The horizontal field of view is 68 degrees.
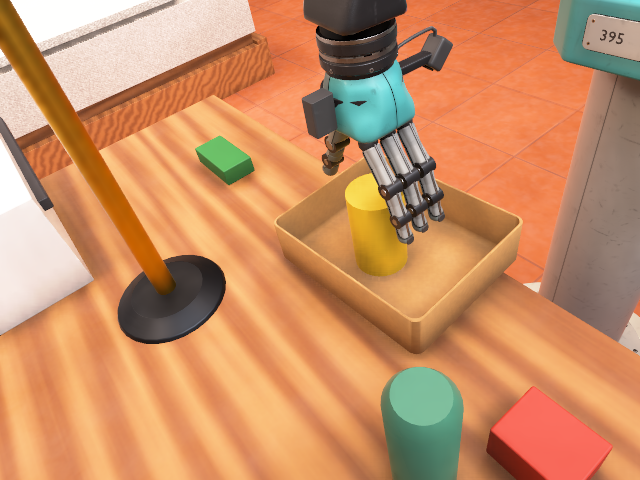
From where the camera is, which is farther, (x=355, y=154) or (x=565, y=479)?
(x=355, y=154)

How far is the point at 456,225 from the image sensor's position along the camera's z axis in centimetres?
52.4

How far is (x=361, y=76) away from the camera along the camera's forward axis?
0.344m

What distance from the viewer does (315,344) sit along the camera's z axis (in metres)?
0.452

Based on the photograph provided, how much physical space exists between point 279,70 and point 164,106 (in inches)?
27.00

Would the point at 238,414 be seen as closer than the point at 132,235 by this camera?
Yes

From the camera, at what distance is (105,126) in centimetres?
219.3

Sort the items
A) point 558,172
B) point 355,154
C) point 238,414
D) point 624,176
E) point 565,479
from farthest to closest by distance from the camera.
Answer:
point 355,154
point 558,172
point 624,176
point 238,414
point 565,479

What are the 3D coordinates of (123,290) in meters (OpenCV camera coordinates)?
(-0.227, 0.058, 0.547)

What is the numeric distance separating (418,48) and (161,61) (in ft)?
4.354

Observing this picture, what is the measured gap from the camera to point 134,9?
208.8 centimetres

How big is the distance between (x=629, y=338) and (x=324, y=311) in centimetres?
88.9

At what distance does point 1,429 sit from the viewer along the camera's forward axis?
443 millimetres

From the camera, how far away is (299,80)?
250.4 cm

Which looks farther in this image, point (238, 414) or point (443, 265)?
point (443, 265)

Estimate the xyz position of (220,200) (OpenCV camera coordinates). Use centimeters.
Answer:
(-13.4, -5.3, 63.8)

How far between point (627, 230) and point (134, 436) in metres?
0.726

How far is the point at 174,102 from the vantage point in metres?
2.341

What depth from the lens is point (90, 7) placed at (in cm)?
217.6

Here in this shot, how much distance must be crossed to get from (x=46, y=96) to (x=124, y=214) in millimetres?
120

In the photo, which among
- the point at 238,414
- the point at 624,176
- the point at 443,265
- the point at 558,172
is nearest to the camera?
the point at 238,414

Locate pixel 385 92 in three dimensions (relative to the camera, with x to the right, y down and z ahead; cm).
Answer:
(4.8, -10.9, 34.9)

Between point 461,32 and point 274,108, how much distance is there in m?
1.143
